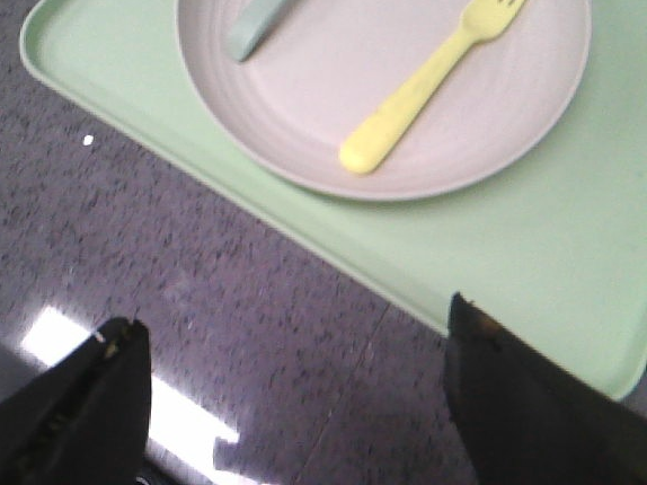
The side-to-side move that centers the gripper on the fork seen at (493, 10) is 12.0 cm right.
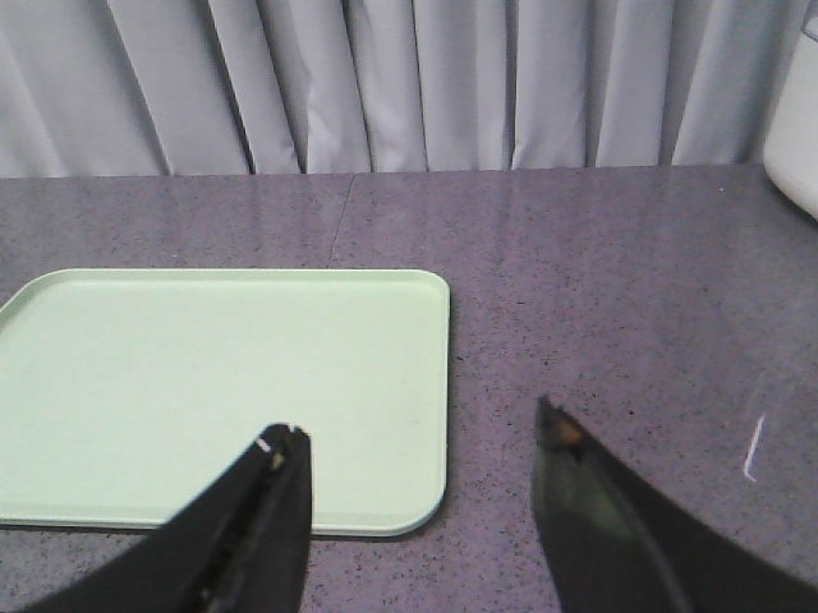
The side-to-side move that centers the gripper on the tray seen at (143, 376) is 19.8 cm left.
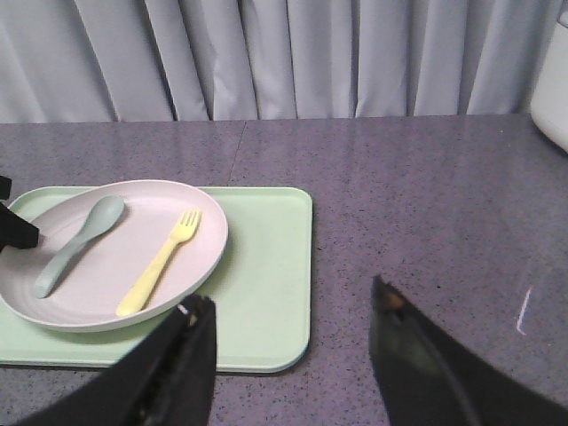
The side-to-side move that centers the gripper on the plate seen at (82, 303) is 19.3 cm left.
